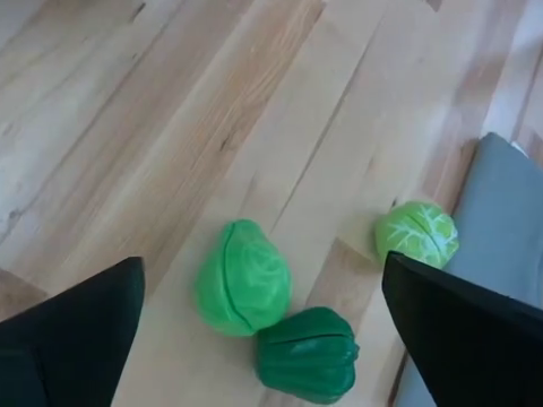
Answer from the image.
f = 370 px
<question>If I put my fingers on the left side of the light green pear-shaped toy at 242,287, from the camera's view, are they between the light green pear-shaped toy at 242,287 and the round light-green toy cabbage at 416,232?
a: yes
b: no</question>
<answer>b</answer>
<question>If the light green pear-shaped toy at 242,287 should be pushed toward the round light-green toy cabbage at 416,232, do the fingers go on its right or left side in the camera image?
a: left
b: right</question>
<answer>a</answer>
